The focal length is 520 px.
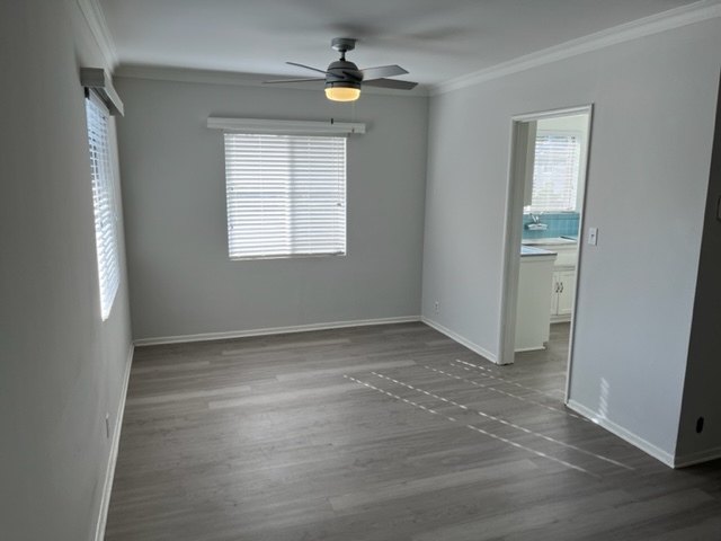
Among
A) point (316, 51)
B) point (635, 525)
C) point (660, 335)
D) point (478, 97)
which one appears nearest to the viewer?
point (635, 525)

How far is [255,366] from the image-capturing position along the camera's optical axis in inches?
179

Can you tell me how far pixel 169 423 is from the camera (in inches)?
138

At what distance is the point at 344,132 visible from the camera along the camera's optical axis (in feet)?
17.3

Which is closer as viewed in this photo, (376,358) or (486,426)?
(486,426)

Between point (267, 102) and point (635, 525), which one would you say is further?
point (267, 102)

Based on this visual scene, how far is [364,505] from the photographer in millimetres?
2672

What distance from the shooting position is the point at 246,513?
2.60 metres

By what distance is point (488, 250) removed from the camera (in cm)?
471

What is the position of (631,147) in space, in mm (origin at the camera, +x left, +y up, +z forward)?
(-1666, 758, 3166)

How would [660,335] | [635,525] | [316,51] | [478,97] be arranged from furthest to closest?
[478,97] > [316,51] > [660,335] > [635,525]

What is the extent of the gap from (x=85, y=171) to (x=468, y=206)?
343 cm

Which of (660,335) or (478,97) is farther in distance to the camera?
(478,97)

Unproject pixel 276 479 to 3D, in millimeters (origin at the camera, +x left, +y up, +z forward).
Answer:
(470, -1171, 2885)

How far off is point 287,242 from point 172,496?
10.0ft

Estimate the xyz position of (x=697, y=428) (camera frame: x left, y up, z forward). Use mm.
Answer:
(-1991, -934, 3039)

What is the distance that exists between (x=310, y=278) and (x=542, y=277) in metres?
2.35

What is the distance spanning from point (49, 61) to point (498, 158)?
11.5 ft

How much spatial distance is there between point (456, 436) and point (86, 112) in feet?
9.56

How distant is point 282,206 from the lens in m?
5.29

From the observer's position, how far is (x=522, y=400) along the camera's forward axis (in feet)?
12.9

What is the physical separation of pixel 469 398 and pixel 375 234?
7.56 ft

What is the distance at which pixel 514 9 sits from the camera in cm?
279
